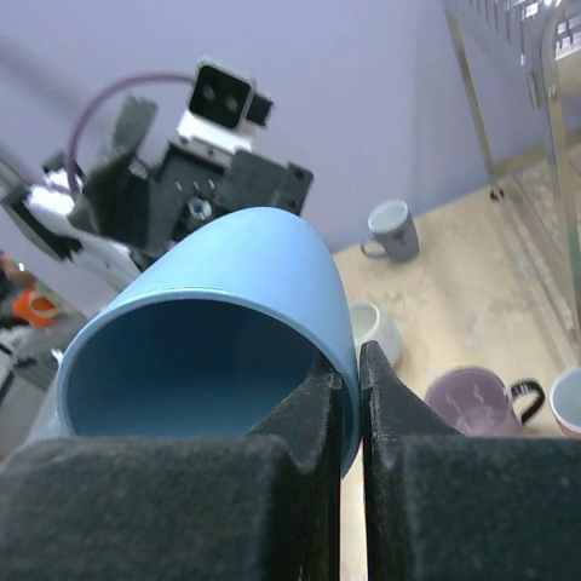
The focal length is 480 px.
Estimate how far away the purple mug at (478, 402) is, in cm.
52.9
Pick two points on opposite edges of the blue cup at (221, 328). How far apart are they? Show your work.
Real span ~ 5.9 cm
Edges: (102, 311), (352, 348)
Apparent span = sqrt((352 - 102)**2 + (348 - 311)**2) = 253 px
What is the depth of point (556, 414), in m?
0.441
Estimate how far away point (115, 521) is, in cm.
3.1
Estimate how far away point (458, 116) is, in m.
0.809
